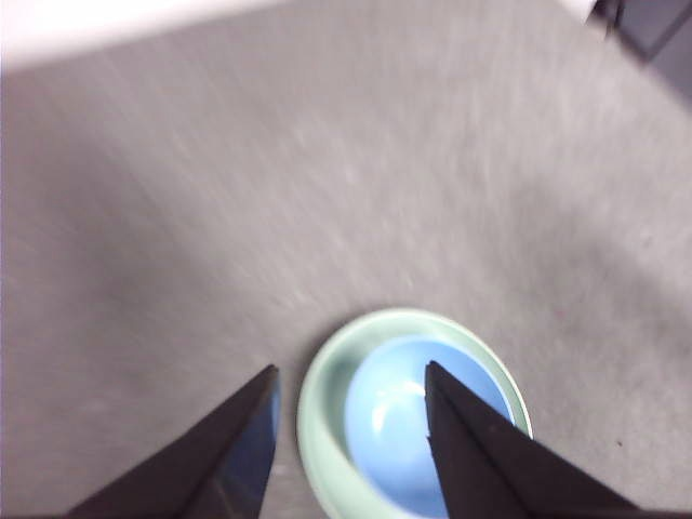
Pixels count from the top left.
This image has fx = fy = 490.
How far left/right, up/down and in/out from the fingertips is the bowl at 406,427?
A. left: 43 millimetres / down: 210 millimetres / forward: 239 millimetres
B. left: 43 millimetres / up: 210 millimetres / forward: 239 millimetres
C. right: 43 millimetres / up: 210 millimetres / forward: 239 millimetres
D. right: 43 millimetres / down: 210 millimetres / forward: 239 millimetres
D. right: 43 millimetres / down: 210 millimetres / forward: 239 millimetres
